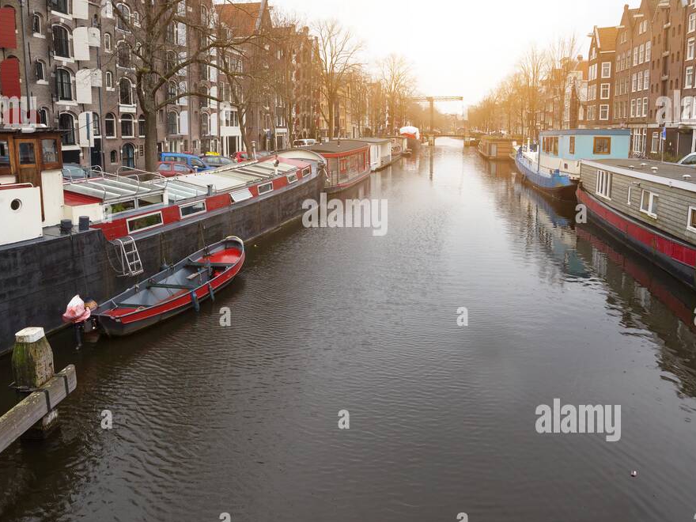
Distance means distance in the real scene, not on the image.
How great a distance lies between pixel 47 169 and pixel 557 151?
41256mm

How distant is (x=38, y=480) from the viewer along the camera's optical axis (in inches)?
446

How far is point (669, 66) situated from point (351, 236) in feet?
176

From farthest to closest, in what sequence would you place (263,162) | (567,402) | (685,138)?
(685,138)
(263,162)
(567,402)

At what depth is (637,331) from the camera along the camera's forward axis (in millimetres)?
19451

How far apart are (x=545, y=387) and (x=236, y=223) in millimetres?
18032

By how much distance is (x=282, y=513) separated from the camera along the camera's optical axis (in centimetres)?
1037

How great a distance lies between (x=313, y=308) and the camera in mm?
21570

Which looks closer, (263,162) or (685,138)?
(263,162)

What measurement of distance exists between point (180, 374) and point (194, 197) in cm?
1188

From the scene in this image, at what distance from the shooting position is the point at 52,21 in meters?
40.5

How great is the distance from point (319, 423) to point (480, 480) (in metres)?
3.79

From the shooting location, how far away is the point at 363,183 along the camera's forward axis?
60329 millimetres

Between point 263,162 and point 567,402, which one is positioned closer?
point 567,402

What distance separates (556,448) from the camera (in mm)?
12384

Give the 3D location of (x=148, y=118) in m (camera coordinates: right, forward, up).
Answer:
(-10.64, 31.70, 7.60)

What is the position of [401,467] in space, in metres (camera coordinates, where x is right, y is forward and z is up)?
(1.03, 11.68, -3.99)

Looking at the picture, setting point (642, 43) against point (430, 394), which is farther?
point (642, 43)

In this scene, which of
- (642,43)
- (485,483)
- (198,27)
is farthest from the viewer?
(642,43)

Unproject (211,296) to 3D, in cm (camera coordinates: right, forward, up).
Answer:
(-491, 2153, -126)

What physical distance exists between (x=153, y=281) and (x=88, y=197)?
3.82 meters

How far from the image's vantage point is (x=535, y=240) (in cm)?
3336

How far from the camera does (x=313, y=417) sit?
1368 cm
